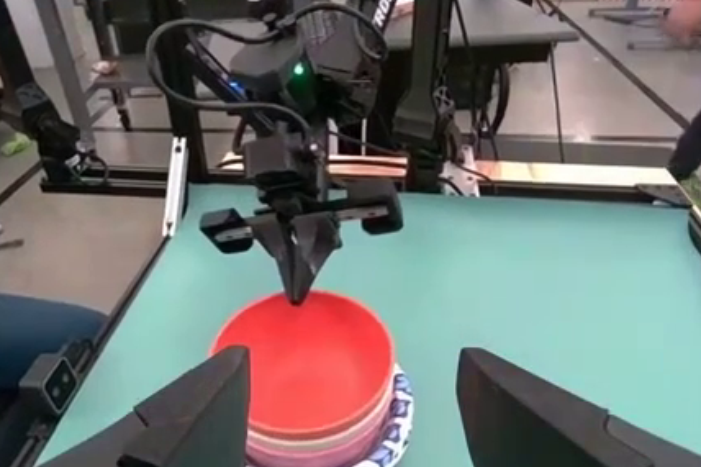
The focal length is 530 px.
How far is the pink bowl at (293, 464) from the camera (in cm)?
40.8
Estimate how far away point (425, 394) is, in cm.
52.6
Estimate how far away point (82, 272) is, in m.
2.279
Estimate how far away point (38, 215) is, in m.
2.695
